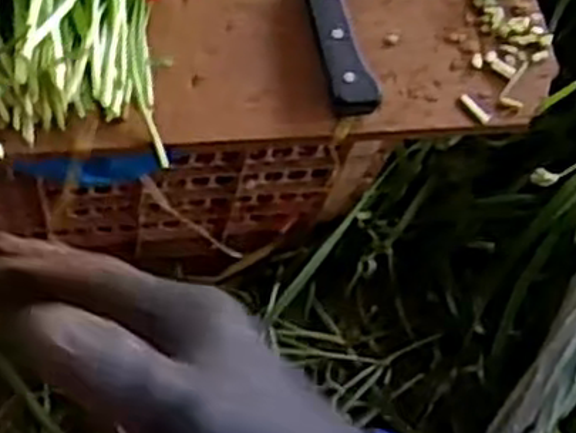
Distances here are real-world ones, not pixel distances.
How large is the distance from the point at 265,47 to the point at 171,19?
6.2cm

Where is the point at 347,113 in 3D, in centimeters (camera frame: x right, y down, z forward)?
(3.5, -6.2, 58.4)

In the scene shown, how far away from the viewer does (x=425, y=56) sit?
0.621 meters

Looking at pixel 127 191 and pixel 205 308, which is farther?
pixel 127 191

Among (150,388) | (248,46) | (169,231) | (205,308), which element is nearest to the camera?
(150,388)

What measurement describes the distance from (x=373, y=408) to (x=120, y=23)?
0.414 meters

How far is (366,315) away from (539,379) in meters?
0.167

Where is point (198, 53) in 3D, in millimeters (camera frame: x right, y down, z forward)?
(-56, -102, 601)

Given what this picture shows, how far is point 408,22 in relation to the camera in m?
0.627

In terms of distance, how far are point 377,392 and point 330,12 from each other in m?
0.351

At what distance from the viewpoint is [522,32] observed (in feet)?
2.076

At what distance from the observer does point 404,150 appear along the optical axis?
0.844 metres

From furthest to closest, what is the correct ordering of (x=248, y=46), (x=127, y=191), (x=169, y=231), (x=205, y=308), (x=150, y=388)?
(x=169, y=231) → (x=127, y=191) → (x=248, y=46) → (x=205, y=308) → (x=150, y=388)

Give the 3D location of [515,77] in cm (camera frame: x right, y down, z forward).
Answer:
(14.0, -8.7, 62.1)

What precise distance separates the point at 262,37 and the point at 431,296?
32.4cm

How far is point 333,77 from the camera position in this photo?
57.8 cm

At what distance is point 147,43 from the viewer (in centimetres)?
59.1

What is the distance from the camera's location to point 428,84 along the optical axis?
612 millimetres

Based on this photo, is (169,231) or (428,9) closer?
(428,9)

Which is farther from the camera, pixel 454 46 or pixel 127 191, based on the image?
pixel 127 191

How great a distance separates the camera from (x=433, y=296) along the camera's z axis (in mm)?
843

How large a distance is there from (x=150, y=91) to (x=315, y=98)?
100mm

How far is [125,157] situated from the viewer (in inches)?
22.59
